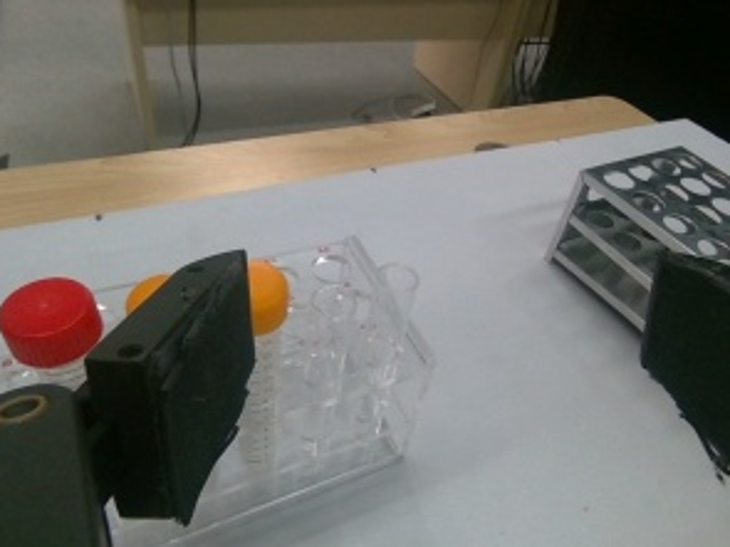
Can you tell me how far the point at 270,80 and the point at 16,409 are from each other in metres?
2.142

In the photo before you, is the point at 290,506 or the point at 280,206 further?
the point at 280,206

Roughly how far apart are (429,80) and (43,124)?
139.4 cm

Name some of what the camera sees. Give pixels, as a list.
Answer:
- clear rack (365, 387)

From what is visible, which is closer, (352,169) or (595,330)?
(595,330)

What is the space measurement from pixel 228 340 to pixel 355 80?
2.191m

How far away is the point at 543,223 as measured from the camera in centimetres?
40.2

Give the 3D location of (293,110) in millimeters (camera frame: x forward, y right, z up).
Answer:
(1890, -247, 569)

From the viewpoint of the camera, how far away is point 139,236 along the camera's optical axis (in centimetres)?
34.3

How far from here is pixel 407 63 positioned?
2.323m

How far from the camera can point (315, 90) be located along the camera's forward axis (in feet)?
6.662

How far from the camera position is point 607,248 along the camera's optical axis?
32.0 cm

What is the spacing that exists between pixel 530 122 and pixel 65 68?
1982mm

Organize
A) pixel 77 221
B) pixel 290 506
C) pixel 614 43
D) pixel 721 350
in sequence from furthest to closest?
pixel 614 43, pixel 77 221, pixel 290 506, pixel 721 350

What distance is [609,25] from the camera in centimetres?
129.6

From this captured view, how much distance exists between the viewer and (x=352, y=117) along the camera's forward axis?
189.4 cm

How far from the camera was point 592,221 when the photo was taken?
333 millimetres

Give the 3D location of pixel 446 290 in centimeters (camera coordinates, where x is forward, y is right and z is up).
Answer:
(33.7, 5.2, -1.1)
